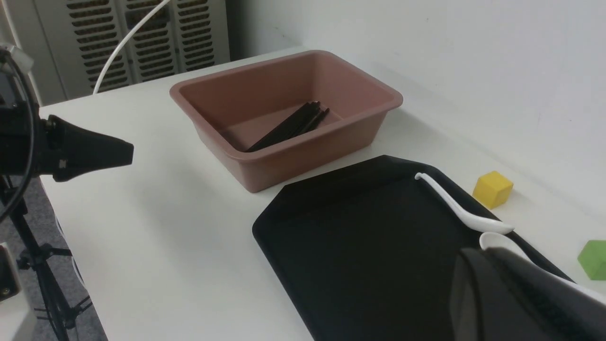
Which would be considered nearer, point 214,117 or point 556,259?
point 556,259

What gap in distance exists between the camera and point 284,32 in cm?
111.7

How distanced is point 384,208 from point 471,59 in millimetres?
305

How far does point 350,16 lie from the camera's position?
2.919ft

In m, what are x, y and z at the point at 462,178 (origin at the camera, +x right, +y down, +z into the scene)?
(0.234, 0.007, 0.635)

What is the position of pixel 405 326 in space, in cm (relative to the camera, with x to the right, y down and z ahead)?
(10.4, 15.6, 44.1)

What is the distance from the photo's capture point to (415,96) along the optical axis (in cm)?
81.5

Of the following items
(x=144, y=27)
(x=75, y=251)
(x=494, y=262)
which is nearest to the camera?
(x=494, y=262)

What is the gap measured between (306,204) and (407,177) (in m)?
0.163

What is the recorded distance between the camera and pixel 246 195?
592mm

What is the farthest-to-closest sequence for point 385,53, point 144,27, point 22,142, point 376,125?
point 144,27 → point 385,53 → point 376,125 → point 22,142

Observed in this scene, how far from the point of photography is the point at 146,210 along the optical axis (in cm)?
56.6

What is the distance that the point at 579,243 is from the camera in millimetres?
540

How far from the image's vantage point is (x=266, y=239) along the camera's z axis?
0.528 meters

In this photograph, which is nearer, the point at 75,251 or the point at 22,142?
the point at 22,142

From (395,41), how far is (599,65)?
0.352 meters

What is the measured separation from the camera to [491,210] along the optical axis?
58.7cm

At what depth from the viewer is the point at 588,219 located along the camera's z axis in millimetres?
574

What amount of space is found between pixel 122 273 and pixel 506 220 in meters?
0.482

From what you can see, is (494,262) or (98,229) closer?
(494,262)

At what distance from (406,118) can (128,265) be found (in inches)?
20.08

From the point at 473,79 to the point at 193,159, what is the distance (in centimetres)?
46.6

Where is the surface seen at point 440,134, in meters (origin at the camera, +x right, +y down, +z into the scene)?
(0.230, -0.066, 0.723)
